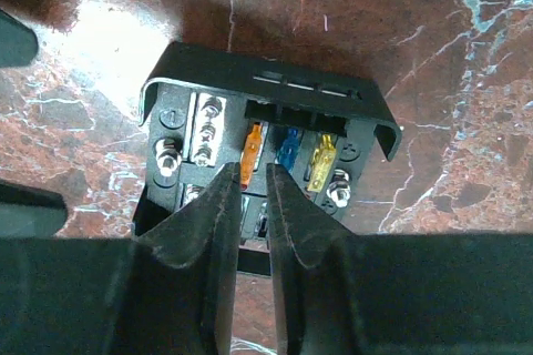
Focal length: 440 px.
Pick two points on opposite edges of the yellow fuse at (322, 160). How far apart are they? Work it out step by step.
Physical span ≈ 2.2 cm
Edge pixels: (315, 191), (329, 135)
Span in pixels = sqrt((329 - 315)^2 + (191 - 135)^2) = 58 px
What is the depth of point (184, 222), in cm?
9.0
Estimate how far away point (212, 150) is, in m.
0.159
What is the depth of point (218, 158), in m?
0.161
